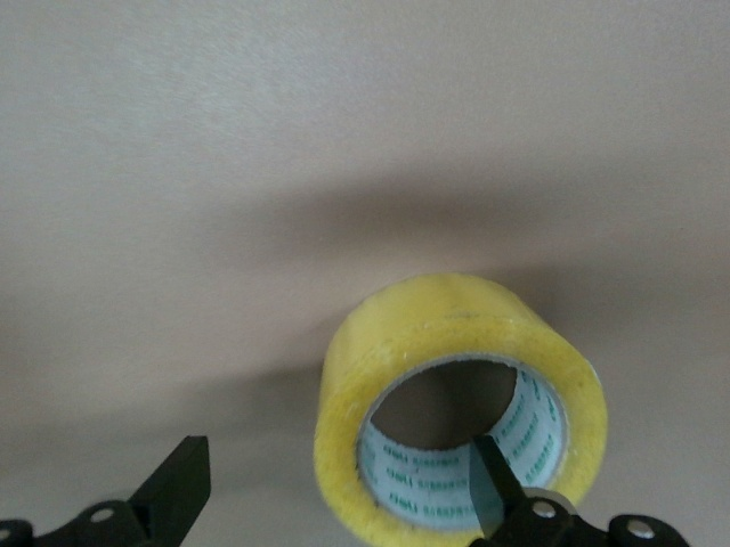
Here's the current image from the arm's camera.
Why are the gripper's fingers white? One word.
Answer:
Black
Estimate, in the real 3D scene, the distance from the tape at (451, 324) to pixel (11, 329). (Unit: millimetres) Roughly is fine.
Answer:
About 181 mm
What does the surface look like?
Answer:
Plain, smooth and greyish-beige
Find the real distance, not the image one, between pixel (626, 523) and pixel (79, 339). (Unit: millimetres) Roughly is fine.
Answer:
About 203 mm
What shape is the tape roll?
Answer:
A ring, or hollow cylinder
